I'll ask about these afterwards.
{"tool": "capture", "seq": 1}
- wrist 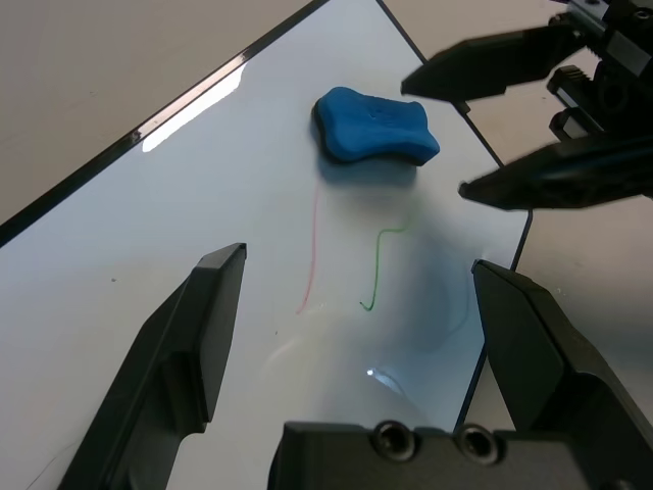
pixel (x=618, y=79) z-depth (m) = 0.156
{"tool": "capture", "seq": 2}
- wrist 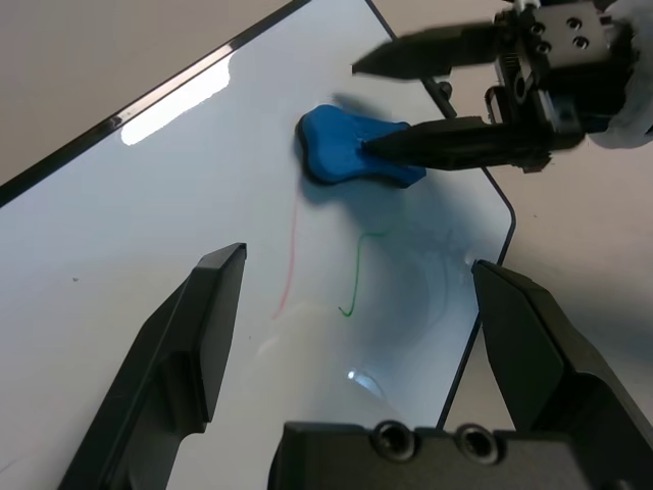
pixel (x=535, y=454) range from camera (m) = 0.059
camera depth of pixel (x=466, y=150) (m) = 0.193
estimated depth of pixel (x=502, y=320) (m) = 0.103
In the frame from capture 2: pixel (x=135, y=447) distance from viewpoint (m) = 0.063
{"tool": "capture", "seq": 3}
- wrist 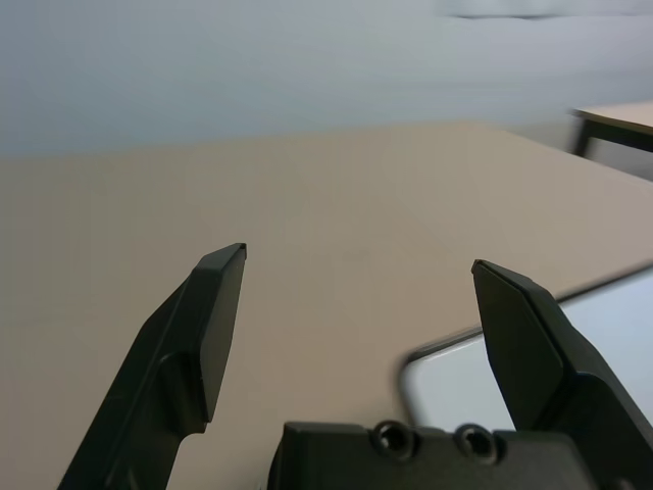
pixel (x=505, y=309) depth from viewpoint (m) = 0.105
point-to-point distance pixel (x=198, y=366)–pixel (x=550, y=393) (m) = 0.072
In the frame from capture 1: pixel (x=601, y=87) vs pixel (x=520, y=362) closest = pixel (x=520, y=362)
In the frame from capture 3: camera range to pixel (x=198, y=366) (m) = 0.079
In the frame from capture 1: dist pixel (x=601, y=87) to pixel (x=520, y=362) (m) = 0.134
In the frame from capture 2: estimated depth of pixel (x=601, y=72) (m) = 0.167
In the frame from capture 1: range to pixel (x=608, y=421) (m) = 0.073
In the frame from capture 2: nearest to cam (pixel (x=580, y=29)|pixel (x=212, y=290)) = pixel (x=212, y=290)
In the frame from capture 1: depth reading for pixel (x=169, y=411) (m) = 0.079
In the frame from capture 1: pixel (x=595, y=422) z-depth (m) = 0.076
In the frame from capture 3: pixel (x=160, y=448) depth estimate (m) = 0.074
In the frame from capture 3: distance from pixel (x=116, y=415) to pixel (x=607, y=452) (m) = 0.086
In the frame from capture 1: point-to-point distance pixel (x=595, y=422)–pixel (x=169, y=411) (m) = 0.082
